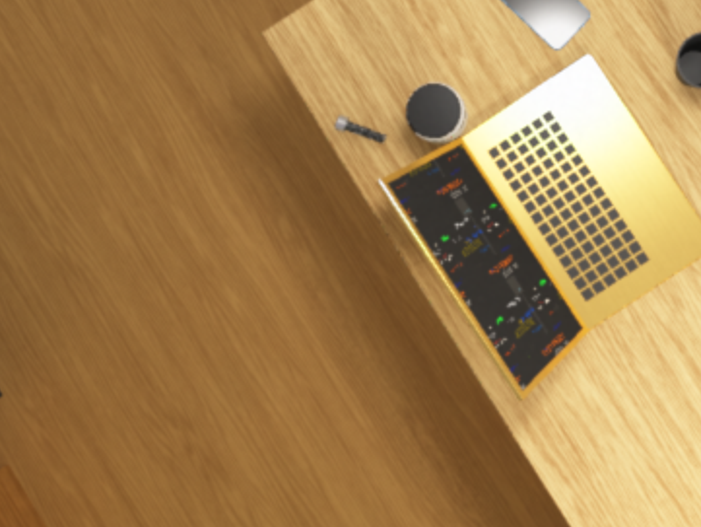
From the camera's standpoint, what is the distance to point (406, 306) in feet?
7.859

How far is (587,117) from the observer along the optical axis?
1428 mm

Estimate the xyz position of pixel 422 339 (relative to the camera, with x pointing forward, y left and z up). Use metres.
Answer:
(2.395, -0.172, -0.177)

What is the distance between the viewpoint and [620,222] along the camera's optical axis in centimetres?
143.1

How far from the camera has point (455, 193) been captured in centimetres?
139.7

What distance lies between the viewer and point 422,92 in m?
1.368

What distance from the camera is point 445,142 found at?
1.479 meters

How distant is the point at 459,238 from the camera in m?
1.361

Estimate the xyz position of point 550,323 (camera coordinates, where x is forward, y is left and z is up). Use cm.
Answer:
(140.4, -28.1, -8.5)

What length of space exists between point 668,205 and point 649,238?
0.056 meters

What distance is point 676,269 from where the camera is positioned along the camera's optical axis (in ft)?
4.671

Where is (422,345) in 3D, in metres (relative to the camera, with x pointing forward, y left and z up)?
(2.396, -0.172, -0.190)

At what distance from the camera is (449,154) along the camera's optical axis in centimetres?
142.6
